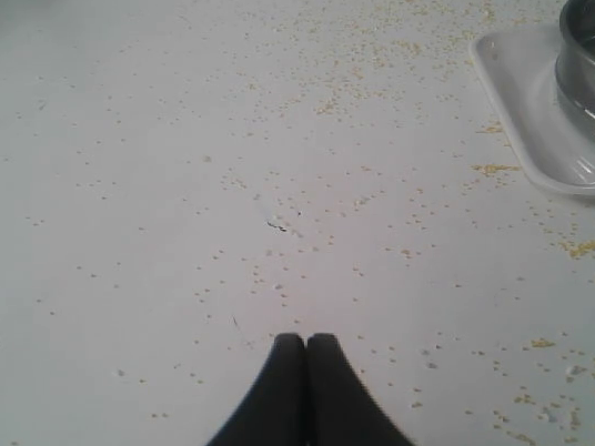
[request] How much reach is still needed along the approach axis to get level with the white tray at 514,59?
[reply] about 33.8 cm
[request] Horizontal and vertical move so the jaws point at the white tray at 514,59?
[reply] 16.4 cm to the right, then 4.5 cm up
